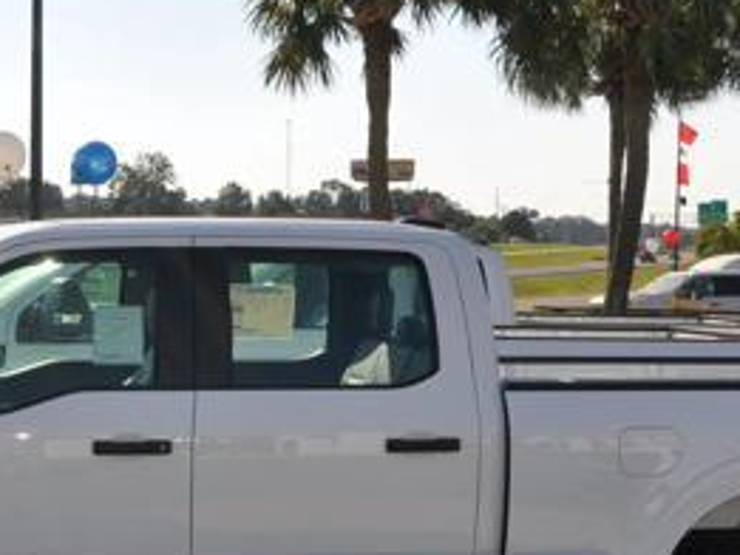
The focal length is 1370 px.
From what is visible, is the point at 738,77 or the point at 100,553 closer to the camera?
the point at 100,553

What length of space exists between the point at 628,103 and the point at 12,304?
17.3 meters

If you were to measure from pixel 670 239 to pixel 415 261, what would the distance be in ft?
173

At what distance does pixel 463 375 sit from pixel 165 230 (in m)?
1.12

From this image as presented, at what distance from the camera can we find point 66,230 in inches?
181

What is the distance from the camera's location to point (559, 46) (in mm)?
20483

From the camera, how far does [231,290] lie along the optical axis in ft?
15.2

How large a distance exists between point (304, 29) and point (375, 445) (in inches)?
580

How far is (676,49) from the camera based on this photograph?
20.0m

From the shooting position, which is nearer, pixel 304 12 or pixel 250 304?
pixel 250 304

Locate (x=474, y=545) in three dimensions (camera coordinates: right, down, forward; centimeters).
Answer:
(34, 89, 464)

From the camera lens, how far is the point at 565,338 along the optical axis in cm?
570

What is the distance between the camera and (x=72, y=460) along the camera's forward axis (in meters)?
4.33

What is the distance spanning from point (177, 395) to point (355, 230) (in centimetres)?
89

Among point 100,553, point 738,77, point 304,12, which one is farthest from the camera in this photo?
point 738,77

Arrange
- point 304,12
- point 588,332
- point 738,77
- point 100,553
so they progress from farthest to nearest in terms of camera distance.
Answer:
point 738,77 → point 304,12 → point 588,332 → point 100,553

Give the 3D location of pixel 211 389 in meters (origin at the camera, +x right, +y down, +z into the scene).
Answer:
(-0.52, 0.37, 4.48)

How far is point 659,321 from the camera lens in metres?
6.34

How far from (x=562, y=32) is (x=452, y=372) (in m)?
16.5

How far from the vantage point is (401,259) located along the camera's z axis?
483 cm

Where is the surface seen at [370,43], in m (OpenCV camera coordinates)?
(-0.01, -3.22, 18.86)

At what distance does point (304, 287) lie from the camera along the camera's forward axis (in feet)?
15.9
